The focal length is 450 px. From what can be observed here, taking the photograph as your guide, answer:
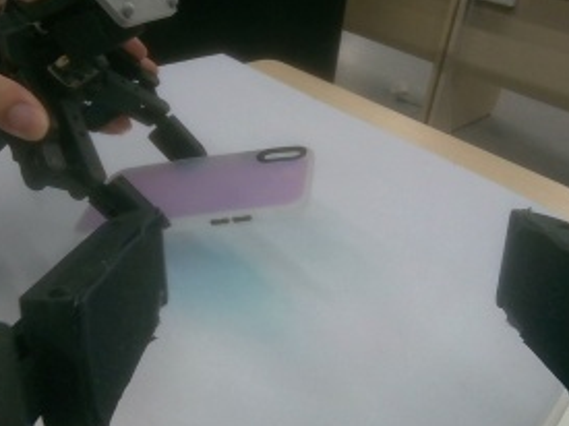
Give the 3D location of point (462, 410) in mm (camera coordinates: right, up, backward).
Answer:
(93, -103, -235)

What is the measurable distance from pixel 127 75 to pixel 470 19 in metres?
1.617

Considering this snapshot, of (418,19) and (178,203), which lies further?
(418,19)

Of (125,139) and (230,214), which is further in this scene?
(125,139)

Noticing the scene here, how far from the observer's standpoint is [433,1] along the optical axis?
163.8 cm

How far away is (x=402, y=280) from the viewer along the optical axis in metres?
0.313

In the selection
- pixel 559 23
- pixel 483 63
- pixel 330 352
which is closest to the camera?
pixel 330 352

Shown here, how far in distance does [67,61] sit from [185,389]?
0.588 feet

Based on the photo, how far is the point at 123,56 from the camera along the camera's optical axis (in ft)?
0.920

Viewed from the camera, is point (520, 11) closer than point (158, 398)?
No

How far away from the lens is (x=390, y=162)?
1.463ft

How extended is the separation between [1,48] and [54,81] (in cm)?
2.6

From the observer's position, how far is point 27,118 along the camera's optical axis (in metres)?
0.199

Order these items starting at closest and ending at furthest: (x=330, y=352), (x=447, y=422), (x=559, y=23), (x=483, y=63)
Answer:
(x=447, y=422) → (x=330, y=352) → (x=559, y=23) → (x=483, y=63)

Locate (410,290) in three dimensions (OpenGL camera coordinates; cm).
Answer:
(8.6, -5.3, -30.5)

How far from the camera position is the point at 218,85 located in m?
0.570

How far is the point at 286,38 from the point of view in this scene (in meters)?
1.610

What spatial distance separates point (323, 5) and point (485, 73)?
0.650 meters

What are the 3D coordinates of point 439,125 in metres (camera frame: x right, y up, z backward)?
(0.658, 0.373, -1.885)

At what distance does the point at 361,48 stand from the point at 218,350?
2906mm

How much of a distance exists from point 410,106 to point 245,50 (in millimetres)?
945

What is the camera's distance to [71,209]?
35.0 centimetres

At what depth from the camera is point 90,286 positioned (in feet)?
0.217
